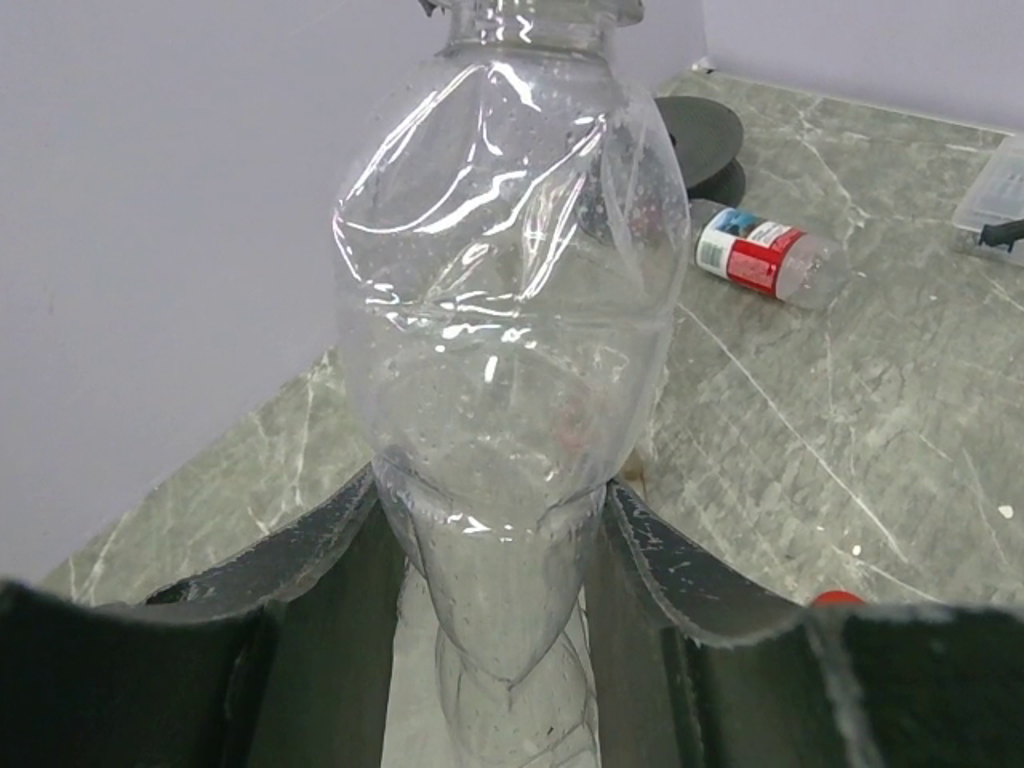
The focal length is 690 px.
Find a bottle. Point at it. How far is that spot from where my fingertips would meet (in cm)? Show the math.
Where the fingertips would meet: at (501, 469), depth ≈ 14.9 cm
Bottle: at (768, 256), depth ≈ 63.8 cm
Forward = object depth − fingertip depth = 63.8 − 14.9 = 48.9 cm
Right of the fingertips ≈ 22.7 cm
Down from the fingertips ≈ -13.9 cm
Straight-line distance = √(forward² + right² + down²) = √(48.9² + 22.7² + (-13.9)²) = 55.7 cm
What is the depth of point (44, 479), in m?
0.661
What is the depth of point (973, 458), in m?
0.518
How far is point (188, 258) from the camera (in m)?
0.663
